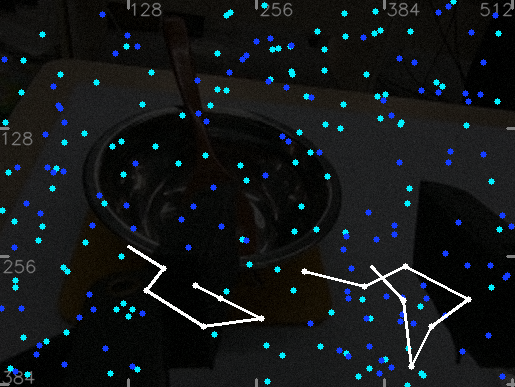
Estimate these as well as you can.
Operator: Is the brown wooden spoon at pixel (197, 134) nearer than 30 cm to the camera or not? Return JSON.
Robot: {"answer": true}
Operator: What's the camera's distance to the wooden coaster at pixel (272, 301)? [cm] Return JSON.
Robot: {"answer_cm": 22.4}
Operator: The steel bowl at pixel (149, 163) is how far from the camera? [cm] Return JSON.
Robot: {"answer_cm": 26.0}
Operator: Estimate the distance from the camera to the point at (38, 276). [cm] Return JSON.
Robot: {"answer_cm": 22.0}
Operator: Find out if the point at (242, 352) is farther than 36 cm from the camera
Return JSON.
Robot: {"answer": false}
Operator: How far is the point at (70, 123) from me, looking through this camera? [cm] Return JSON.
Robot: {"answer_cm": 32.2}
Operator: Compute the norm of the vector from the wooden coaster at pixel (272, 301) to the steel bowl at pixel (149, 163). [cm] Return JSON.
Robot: {"answer_cm": 11.3}
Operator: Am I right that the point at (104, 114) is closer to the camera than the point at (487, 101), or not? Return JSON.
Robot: {"answer": true}
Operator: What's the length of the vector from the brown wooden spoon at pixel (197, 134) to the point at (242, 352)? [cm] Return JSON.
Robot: {"answer_cm": 12.9}
